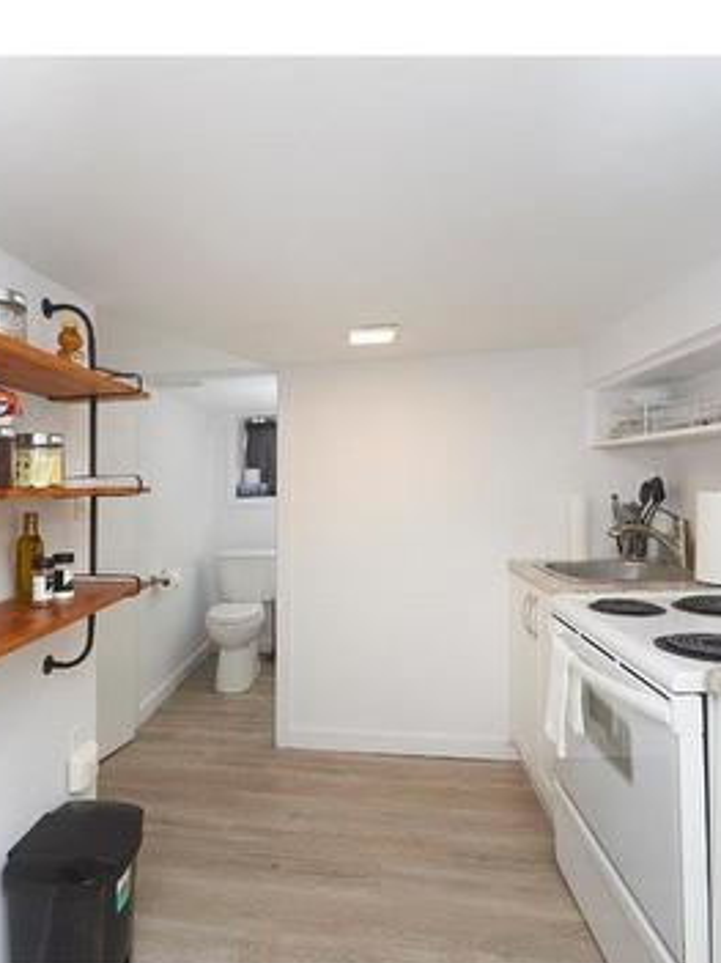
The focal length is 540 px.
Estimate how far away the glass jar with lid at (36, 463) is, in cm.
120.7
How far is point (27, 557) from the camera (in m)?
1.432
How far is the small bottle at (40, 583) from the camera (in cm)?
136.6
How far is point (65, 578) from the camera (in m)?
1.405
